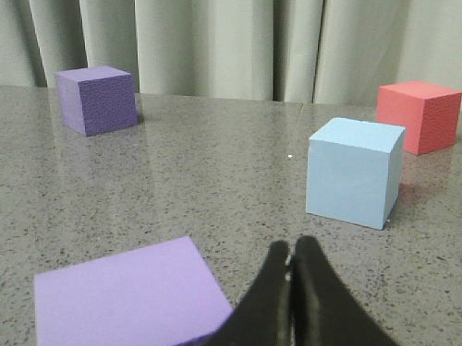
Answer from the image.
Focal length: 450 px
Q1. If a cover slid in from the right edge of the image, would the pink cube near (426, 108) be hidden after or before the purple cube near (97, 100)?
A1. before

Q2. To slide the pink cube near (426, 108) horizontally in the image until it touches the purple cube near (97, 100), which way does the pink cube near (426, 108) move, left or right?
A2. left

